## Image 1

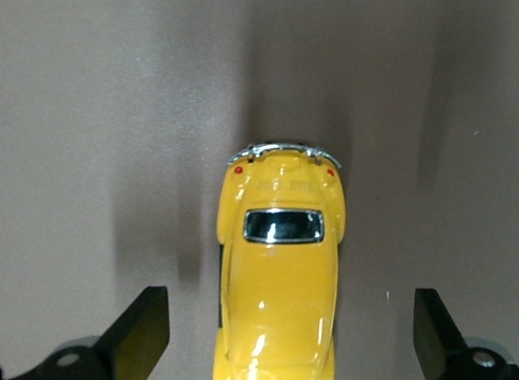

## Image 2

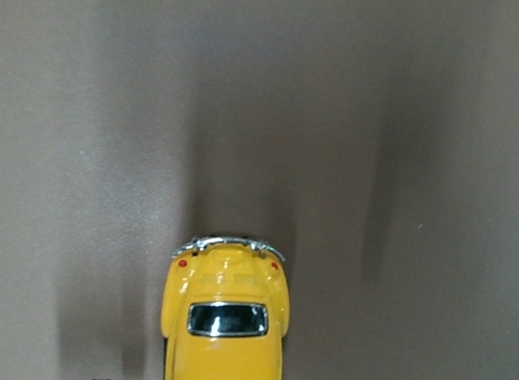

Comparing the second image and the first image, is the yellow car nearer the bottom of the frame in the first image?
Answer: no
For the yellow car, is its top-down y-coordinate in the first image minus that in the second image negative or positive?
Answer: negative
